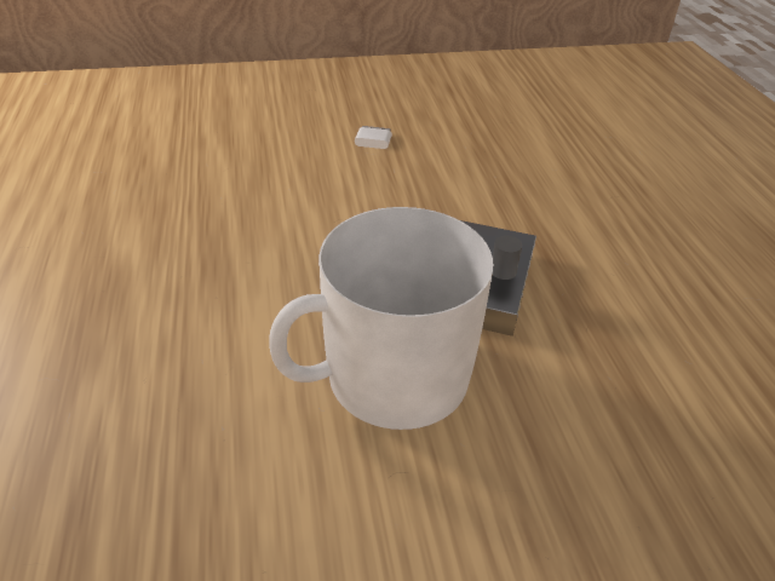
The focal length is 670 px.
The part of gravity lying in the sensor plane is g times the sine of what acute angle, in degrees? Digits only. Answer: 48
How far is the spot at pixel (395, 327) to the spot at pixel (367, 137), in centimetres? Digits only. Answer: 35.9
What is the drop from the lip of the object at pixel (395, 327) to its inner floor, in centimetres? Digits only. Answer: 9.6
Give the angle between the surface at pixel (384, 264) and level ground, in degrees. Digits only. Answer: 89
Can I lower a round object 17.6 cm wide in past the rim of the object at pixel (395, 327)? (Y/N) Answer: N.
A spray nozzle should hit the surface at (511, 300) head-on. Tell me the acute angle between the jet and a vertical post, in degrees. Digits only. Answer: 0
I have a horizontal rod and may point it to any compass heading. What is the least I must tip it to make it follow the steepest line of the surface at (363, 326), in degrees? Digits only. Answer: 90
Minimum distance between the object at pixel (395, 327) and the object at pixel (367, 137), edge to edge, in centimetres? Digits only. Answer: 24.6
